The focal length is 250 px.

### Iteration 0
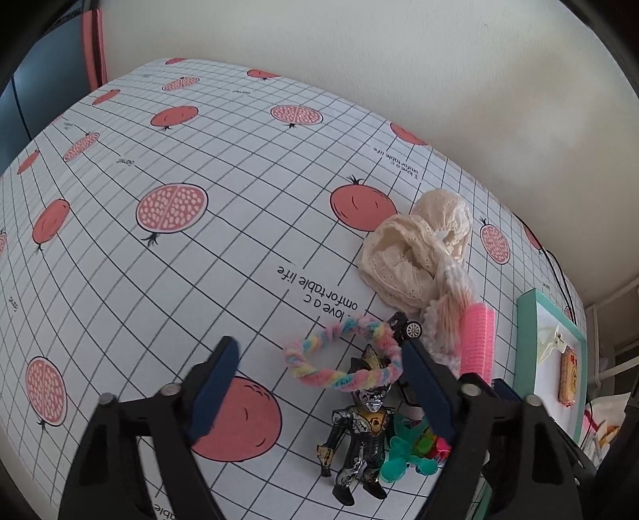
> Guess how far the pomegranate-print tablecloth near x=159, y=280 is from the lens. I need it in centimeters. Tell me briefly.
15.7 centimeters.
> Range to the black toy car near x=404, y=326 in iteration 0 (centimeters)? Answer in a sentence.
The camera is 15.1 centimeters from the black toy car near x=404, y=326 in iteration 0.

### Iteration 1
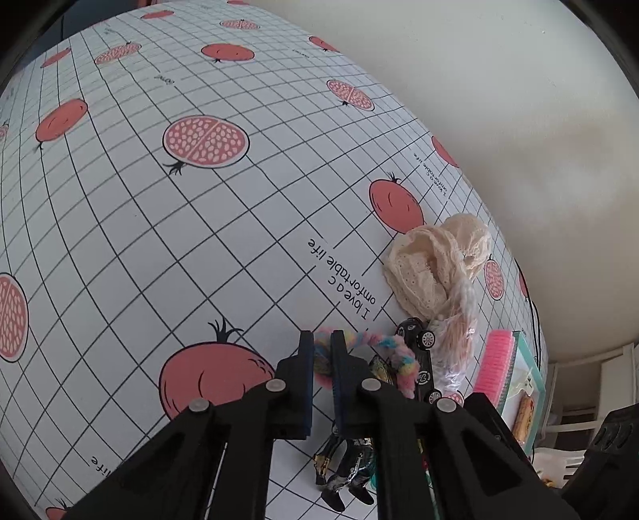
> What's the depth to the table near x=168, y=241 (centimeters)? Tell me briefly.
Maybe 12.8 centimeters.
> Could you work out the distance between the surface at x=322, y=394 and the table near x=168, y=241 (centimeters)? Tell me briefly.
13.5 centimeters
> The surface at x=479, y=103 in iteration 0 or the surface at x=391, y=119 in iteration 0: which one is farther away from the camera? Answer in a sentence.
The surface at x=391, y=119 in iteration 0 is further.
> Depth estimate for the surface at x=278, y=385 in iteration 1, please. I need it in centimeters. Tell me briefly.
Maybe 7.7 centimeters.

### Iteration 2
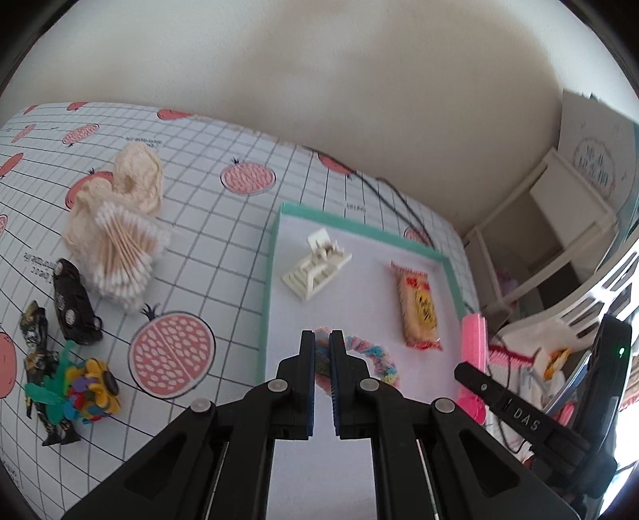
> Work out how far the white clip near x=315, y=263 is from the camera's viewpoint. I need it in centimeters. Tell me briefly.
Approximately 19.1 centimeters.
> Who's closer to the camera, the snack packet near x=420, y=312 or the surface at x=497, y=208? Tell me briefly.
the snack packet near x=420, y=312
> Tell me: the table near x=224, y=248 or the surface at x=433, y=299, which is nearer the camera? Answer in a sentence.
The table near x=224, y=248 is closer to the camera.
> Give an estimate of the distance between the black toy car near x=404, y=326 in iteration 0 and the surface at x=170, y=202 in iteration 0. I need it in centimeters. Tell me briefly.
About 21.8 centimeters apart.
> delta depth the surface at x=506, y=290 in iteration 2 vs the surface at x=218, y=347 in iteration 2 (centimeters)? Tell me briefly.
Looks like 24.0 centimeters.

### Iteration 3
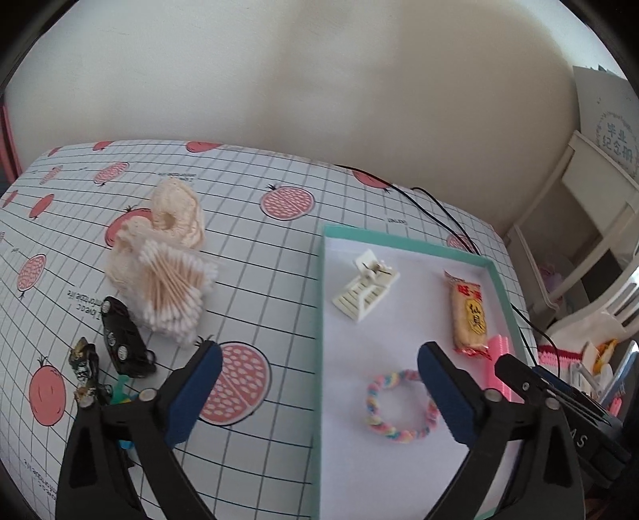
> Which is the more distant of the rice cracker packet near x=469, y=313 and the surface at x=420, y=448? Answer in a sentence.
It's the rice cracker packet near x=469, y=313.
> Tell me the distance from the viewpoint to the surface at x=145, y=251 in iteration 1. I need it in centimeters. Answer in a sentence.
I'd say 12.0 centimeters.
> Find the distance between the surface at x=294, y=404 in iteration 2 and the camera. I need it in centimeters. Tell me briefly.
Close to 7.4 centimeters.
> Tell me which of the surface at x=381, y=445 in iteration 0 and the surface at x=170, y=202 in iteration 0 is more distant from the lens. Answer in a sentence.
That's the surface at x=170, y=202 in iteration 0.
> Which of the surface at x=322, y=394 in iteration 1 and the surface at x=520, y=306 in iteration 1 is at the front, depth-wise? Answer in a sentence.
The surface at x=322, y=394 in iteration 1 is closer.
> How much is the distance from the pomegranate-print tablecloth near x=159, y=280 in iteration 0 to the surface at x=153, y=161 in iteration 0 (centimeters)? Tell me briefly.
Close to 14.8 centimeters.
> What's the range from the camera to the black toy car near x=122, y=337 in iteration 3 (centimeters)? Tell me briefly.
Around 13.2 centimeters.
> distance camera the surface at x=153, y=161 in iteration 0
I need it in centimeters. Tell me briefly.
Roughly 20.2 centimeters.
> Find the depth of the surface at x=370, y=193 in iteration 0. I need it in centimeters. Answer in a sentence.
It's about 24.2 centimeters away.
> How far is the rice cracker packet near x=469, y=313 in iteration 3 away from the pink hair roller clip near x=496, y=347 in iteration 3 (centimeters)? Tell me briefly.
Close to 5.3 centimeters.
